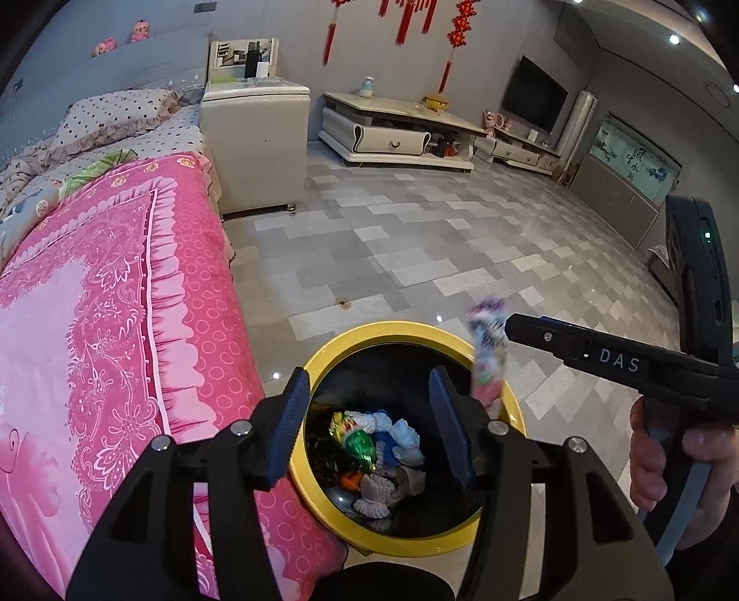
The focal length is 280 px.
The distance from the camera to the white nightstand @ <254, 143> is 3.1 ft.
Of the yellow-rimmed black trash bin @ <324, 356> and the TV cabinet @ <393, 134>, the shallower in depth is the yellow-rimmed black trash bin.
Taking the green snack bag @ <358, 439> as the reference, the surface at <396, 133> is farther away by 4.5 ft.
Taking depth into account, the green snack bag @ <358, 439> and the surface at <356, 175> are 5.6 ft apart.
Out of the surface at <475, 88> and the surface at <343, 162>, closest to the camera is the surface at <343, 162>.
